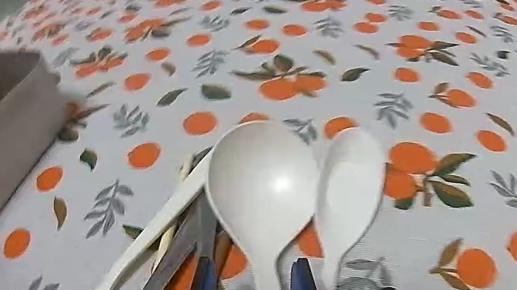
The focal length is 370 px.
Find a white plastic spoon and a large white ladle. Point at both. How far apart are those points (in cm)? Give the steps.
White plastic spoon: pixel (352, 168), depth ~ 17.6 cm
Large white ladle: pixel (262, 174), depth ~ 17.7 cm
Gap across the image ~ 4.4 cm
Depth gap = 17.7 - 17.6 = 0.1 cm
Distance = sqrt(gap across the image**2 + depth gap**2) = sqrt(4.4**2 + 0.1**2) = 4.4 cm
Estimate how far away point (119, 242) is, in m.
0.179
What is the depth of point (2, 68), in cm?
25.2
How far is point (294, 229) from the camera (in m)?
0.168
